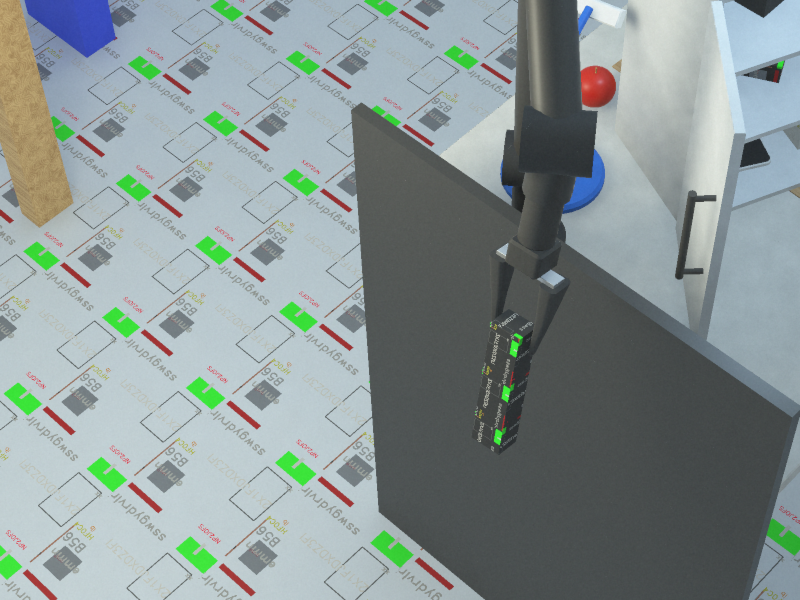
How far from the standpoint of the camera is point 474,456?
9.166 feet

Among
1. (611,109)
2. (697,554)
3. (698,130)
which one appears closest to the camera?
(698,130)

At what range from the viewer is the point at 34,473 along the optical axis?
130.59 inches

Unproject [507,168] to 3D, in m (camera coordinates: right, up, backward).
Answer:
(0.142, 0.174, -2.341)

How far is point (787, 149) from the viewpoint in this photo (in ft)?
8.545

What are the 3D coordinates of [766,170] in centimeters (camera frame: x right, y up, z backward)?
(53.5, 18.9, -258.1)

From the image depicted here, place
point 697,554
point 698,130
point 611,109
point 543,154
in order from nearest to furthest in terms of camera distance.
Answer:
point 543,154, point 698,130, point 697,554, point 611,109

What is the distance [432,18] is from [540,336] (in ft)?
6.608

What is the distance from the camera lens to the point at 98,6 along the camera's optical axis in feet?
12.804

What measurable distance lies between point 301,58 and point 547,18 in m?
2.054

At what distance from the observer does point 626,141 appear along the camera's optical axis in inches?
103.05

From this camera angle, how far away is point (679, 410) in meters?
2.255

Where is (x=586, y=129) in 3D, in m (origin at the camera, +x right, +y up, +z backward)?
(0.205, 0.187, -1.945)

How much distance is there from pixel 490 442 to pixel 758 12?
0.679 meters

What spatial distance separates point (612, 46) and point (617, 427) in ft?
2.206

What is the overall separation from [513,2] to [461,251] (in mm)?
1756

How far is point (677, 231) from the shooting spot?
98.79 inches

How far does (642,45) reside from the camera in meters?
2.443

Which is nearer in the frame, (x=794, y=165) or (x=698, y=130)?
(x=698, y=130)

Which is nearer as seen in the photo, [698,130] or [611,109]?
[698,130]

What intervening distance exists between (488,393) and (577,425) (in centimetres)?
29.8

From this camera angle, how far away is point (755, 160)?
2.582 m
